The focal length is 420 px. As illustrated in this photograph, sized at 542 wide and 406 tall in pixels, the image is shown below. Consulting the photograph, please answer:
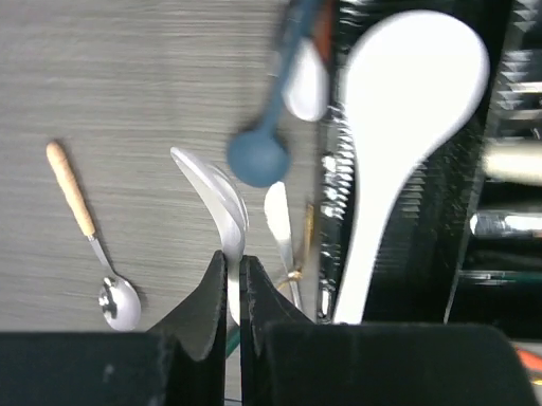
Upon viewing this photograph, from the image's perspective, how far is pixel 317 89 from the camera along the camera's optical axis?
0.240m

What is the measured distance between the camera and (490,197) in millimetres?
255

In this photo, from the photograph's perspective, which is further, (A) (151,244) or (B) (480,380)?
(A) (151,244)

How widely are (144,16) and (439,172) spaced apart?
19.6 centimetres

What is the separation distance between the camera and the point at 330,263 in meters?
0.253

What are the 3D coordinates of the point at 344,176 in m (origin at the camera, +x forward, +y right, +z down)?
(0.227, 0.039, -0.014)

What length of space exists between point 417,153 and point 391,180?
20 mm

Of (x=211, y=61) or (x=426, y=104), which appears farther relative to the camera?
(x=211, y=61)

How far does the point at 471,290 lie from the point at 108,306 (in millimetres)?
288

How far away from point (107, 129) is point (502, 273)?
281 millimetres

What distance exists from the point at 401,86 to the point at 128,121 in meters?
0.171

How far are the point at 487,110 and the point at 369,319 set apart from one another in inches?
5.79

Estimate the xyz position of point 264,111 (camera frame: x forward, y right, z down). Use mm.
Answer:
(261, -5, -57)

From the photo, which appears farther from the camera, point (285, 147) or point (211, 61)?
point (285, 147)

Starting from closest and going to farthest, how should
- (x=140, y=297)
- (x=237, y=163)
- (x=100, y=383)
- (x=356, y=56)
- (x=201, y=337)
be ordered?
1. (x=100, y=383)
2. (x=201, y=337)
3. (x=356, y=56)
4. (x=237, y=163)
5. (x=140, y=297)

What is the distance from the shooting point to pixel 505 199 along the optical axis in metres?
0.254

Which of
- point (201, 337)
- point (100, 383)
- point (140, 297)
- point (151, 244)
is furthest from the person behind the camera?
point (140, 297)

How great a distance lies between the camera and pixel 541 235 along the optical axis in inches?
10.68

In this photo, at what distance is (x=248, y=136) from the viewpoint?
10.09 inches

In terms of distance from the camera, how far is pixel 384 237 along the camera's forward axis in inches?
10.88

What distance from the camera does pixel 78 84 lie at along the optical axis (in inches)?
10.34

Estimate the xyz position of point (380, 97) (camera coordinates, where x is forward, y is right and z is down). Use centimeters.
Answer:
(21.4, 5.5, -5.3)

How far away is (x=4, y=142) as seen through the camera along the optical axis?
0.949 ft
